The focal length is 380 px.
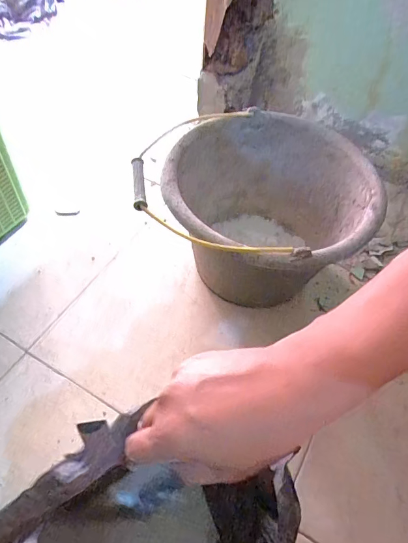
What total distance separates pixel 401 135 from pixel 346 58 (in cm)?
21.6

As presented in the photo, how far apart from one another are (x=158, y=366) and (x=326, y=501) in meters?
0.27

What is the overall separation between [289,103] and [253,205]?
28.4cm

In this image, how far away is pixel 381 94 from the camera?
0.72 meters

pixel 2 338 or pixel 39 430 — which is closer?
pixel 39 430

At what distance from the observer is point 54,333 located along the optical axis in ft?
1.89

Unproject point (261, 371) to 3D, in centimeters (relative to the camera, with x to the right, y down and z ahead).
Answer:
(3.6, 6.3, 23.7)

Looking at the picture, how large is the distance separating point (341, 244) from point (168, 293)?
298 millimetres

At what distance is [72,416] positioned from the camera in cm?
49.7

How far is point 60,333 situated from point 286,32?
0.71 meters

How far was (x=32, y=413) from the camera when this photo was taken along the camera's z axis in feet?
1.64

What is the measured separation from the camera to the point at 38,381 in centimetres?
52.7

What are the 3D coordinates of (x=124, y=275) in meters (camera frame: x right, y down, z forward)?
(-0.136, 0.006, 0.645)

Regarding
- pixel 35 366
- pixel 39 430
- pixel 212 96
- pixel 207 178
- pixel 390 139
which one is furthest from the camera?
pixel 212 96

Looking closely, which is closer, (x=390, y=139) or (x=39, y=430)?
(x=39, y=430)

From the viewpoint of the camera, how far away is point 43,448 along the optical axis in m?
0.47

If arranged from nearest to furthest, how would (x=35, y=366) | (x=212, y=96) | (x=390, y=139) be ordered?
1. (x=35, y=366)
2. (x=390, y=139)
3. (x=212, y=96)

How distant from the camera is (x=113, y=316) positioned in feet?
1.97

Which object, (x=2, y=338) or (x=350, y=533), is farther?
(x=2, y=338)

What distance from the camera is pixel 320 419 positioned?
0.735 feet

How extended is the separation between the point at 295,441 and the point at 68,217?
0.62m

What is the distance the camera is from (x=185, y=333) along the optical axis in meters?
0.57

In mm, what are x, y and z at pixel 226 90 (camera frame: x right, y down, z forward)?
(50, -401, 836)
